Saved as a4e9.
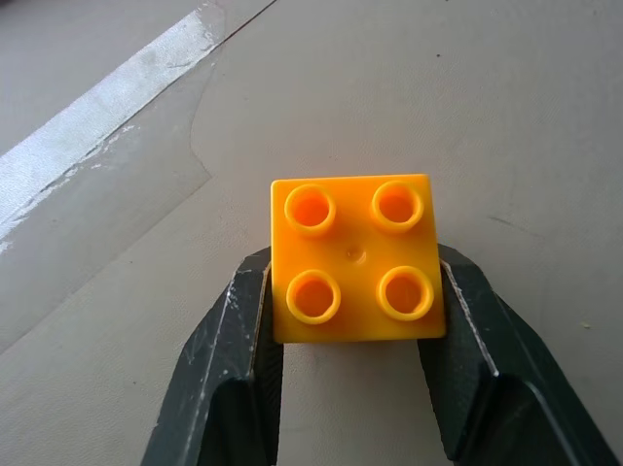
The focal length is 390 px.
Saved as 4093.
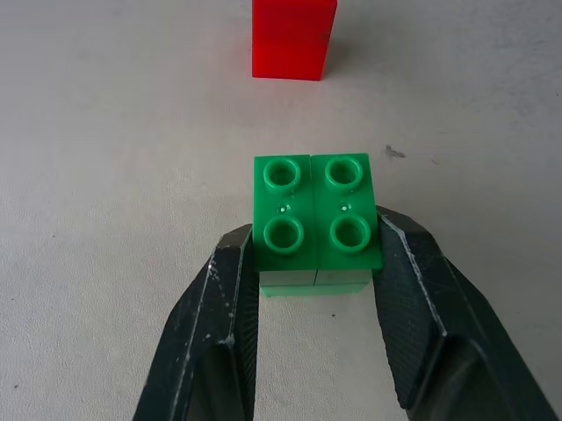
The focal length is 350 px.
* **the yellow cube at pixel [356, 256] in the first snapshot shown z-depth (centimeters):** 7.8
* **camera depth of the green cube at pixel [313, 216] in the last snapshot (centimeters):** 9.1
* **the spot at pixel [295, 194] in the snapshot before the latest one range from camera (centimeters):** 7.9
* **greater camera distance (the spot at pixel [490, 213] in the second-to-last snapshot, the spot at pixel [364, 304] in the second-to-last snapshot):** spot at pixel [490, 213] in the second-to-last snapshot
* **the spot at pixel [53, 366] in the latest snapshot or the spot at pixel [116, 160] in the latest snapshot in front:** spot at pixel [53, 366] in the latest snapshot
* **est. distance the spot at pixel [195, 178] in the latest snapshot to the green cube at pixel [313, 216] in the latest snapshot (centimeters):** 6.1
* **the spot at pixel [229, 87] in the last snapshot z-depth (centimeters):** 15.3
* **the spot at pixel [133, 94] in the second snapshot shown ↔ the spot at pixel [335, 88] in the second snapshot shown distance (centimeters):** 8.9
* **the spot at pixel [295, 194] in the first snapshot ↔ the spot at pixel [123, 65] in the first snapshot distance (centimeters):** 11.0
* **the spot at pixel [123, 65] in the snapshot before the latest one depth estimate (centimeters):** 14.4
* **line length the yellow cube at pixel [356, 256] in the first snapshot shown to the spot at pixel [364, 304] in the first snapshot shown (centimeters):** 1.0
